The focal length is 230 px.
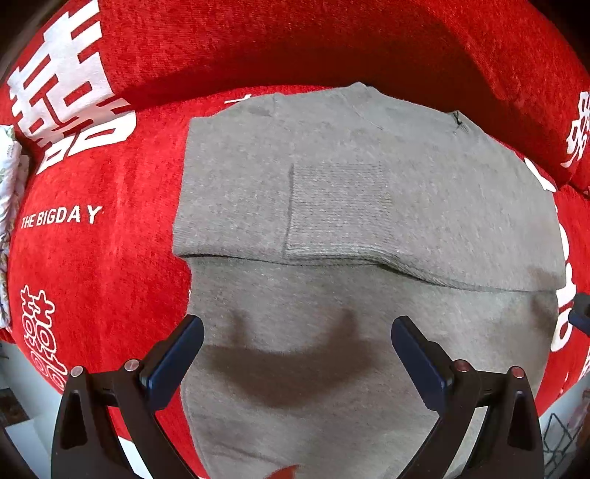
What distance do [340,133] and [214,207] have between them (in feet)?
0.428

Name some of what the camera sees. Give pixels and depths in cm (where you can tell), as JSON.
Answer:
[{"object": "sofa backrest", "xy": [295, 41]}, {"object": "white patterned cushion", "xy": [9, 184]}, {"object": "grey knit sweater", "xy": [369, 206], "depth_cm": 16.2}, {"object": "red sofa cover", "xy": [111, 240], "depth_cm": 19.3}]

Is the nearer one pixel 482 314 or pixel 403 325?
pixel 403 325

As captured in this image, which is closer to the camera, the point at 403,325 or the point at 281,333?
the point at 403,325

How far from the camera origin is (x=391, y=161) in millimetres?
175

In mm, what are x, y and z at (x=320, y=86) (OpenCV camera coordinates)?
(28, -199, 224)

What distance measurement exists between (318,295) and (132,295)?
17.2 centimetres

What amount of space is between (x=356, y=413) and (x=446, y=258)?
0.459ft

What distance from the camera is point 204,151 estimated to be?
18.4cm

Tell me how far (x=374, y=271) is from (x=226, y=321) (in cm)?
11.4

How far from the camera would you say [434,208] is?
16.0 centimetres

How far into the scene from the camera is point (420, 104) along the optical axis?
21.7cm

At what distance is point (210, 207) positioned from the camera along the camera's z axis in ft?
0.544

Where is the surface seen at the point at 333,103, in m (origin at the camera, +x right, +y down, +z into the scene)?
(0.038, -0.156, 0.203)

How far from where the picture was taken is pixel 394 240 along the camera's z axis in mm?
153

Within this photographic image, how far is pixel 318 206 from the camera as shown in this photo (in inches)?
6.44

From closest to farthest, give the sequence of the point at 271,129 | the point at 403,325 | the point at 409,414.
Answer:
1. the point at 403,325
2. the point at 409,414
3. the point at 271,129

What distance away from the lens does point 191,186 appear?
17.2cm
